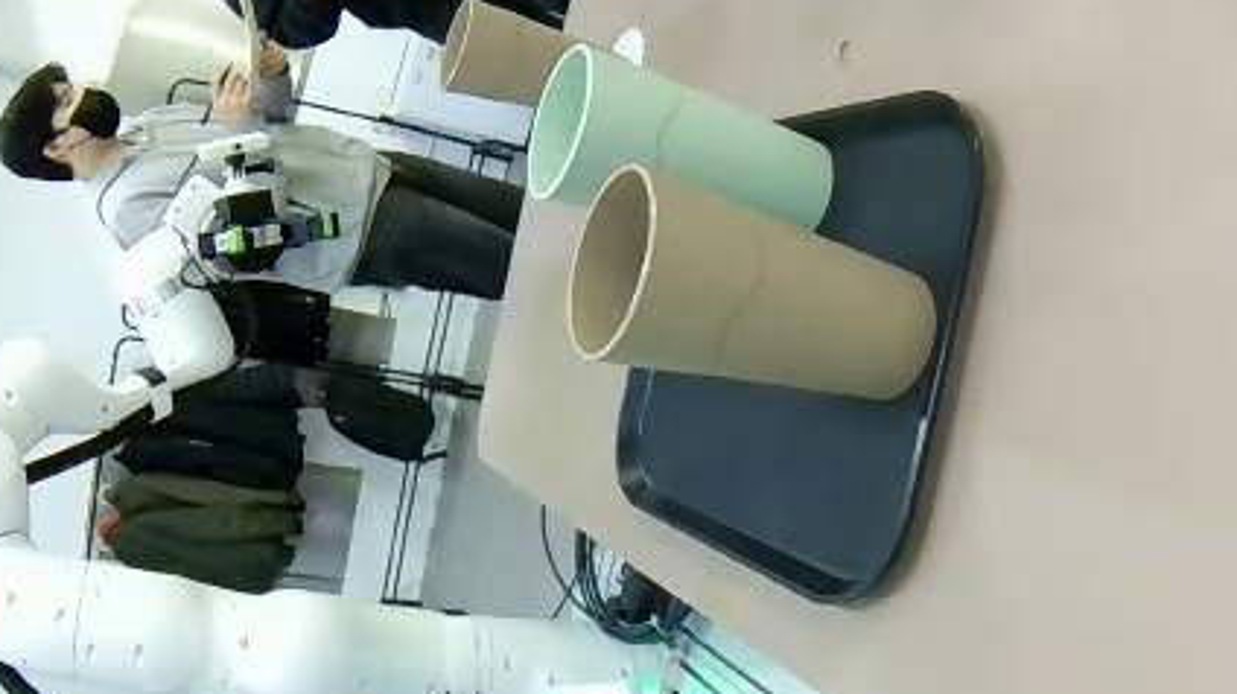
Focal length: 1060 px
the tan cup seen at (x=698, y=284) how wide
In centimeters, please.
Something like 7.0 cm.
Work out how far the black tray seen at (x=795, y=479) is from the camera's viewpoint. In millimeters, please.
Estimated at 585 mm.
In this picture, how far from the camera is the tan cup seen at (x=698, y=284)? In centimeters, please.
Around 42.3 cm.
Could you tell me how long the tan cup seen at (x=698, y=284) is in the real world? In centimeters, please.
17.0 cm or so.
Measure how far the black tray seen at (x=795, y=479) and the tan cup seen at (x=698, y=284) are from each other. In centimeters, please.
Best guess: 18.8 cm.
